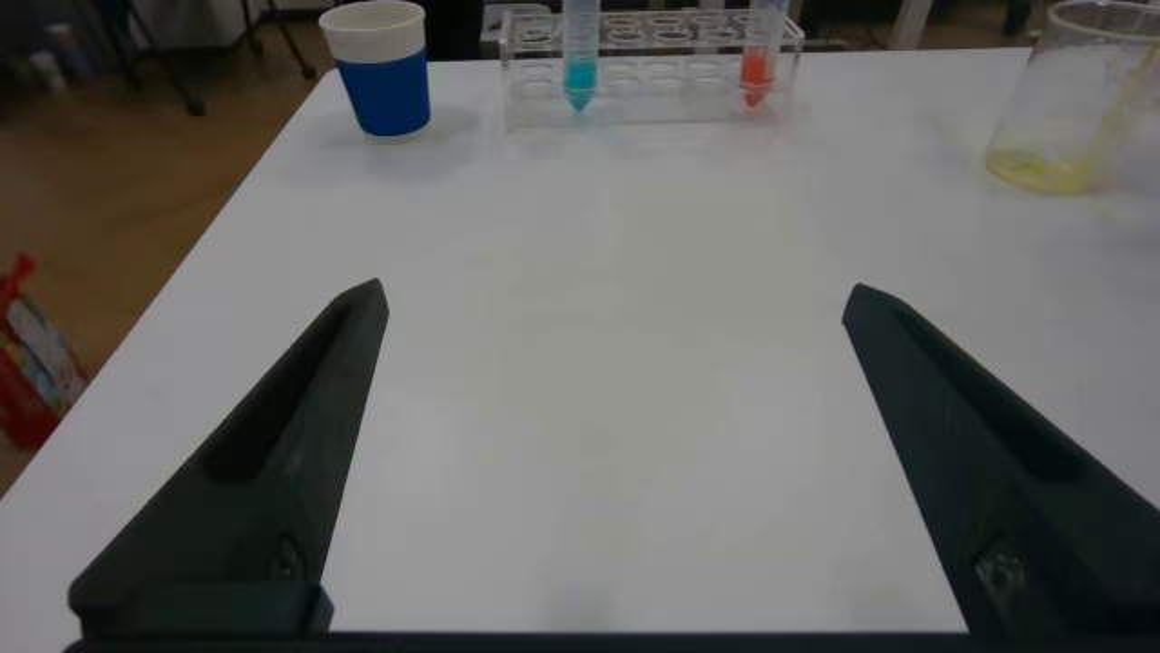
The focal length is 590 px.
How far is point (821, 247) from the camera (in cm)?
37.3
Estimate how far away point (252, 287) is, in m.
0.352
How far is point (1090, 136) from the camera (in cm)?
37.7
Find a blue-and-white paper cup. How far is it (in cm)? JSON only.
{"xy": [396, 51], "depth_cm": 42.9}
